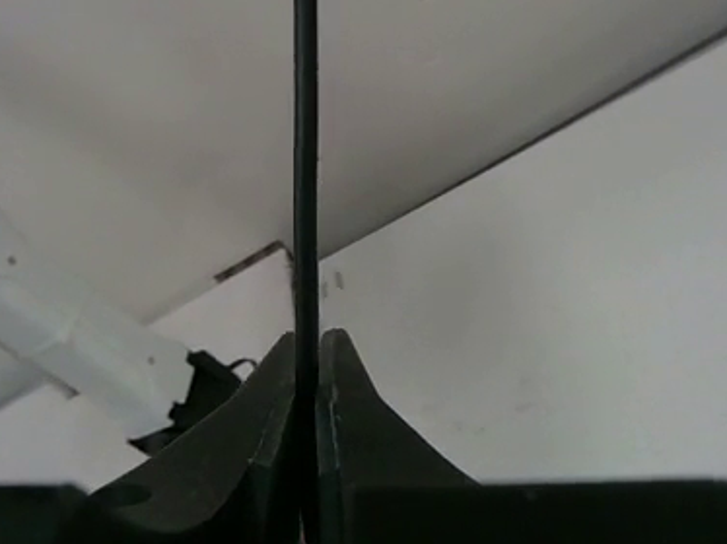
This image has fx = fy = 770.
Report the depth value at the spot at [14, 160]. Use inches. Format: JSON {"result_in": 30.3}
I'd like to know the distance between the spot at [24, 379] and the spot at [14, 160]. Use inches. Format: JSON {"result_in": 14.5}
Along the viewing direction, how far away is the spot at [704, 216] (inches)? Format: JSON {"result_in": 23.6}
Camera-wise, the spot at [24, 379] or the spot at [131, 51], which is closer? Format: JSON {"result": "spot at [131, 51]"}
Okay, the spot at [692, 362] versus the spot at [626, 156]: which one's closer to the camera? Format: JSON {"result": "spot at [692, 362]"}
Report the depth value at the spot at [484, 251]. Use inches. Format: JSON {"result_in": 27.7}
